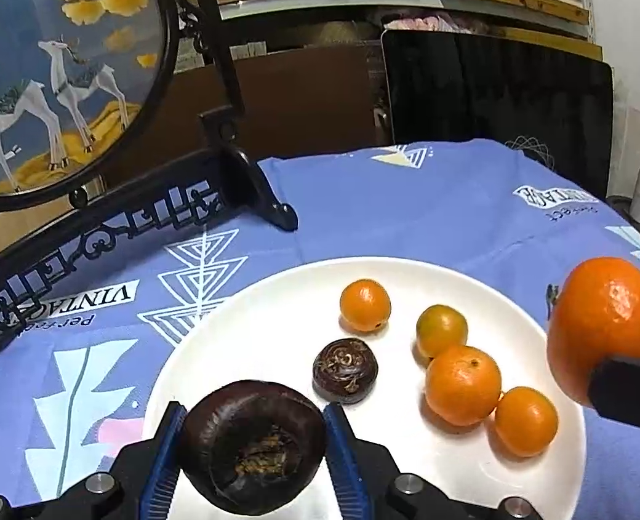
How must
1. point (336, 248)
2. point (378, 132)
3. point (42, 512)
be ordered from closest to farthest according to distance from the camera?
point (42, 512) < point (336, 248) < point (378, 132)

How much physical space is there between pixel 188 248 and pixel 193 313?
113 mm

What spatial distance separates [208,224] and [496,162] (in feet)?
1.42

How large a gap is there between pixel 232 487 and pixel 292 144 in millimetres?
1088

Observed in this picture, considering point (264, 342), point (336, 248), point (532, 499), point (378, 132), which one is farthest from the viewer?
point (378, 132)

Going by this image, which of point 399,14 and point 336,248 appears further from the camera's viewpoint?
point 399,14

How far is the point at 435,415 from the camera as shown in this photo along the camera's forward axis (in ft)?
0.68

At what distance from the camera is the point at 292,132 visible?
108.0 centimetres

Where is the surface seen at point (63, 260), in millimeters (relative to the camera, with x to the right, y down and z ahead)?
(-253, -8, 314)

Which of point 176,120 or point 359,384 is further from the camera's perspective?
point 176,120

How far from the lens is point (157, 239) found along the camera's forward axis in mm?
395

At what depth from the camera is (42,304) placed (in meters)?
0.31

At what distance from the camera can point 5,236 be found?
0.93 meters

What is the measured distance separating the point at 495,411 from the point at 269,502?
0.17 m

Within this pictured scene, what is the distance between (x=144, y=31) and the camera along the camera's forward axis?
0.29m

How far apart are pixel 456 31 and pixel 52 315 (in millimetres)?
1289

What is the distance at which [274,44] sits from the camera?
100.7cm

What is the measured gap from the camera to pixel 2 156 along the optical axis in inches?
9.42

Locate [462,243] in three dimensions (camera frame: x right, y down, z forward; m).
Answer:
(0.143, -0.020, 0.361)

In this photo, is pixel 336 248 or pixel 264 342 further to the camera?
pixel 336 248

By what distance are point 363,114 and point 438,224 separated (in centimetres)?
80.1

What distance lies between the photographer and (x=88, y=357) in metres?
0.27

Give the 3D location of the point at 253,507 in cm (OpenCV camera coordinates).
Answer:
(-1.7, 7.1, 9.1)
